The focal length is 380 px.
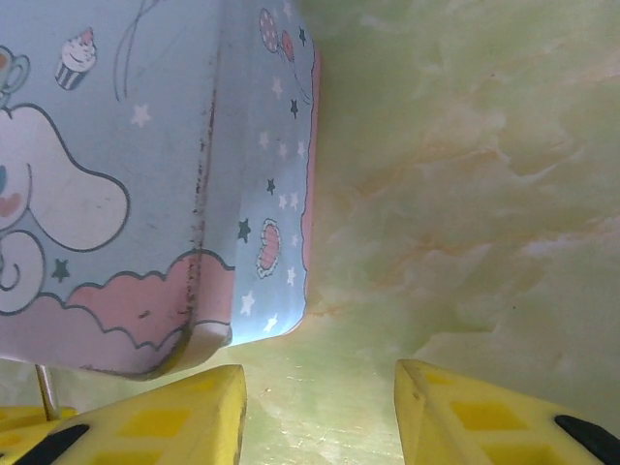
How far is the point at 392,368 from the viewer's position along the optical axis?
131mm

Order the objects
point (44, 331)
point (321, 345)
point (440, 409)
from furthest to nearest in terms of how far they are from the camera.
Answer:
point (321, 345) > point (44, 331) > point (440, 409)

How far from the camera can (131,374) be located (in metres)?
0.079

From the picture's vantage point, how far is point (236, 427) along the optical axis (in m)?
0.086

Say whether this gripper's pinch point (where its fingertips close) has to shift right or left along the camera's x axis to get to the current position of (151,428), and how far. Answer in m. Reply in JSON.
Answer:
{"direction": "left", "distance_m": 0.032}

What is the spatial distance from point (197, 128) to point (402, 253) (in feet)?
0.277

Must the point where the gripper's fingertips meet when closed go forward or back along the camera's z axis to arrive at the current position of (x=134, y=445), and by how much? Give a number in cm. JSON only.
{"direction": "back", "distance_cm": 3.3}

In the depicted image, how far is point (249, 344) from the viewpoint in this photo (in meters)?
0.151

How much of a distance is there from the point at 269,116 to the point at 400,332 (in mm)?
84

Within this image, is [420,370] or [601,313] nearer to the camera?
[420,370]

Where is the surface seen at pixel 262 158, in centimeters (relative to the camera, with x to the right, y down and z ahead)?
(-1.4, -2.0, 10.2)

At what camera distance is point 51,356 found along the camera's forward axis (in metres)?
0.086

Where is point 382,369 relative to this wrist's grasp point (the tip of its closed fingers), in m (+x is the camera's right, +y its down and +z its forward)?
(0.023, 0.012, 0.040)

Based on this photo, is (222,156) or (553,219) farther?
(553,219)

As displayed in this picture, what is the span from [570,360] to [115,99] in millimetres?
147

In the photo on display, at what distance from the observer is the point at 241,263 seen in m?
0.090

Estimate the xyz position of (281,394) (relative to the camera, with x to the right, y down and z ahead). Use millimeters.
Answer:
(-12, 62, 143)

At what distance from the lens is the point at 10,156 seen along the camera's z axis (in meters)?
0.101

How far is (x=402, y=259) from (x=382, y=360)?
0.120 ft

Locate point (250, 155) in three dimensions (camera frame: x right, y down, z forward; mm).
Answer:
(-16, -20, 96)

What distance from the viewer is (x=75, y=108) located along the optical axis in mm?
94

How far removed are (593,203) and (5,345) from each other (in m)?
0.171

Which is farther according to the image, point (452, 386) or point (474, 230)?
point (474, 230)

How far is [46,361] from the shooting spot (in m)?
0.087

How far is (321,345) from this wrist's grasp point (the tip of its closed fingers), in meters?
0.049

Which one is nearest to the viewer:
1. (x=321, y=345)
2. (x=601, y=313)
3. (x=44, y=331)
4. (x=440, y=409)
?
(x=440, y=409)

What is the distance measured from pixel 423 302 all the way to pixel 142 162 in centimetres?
9.9
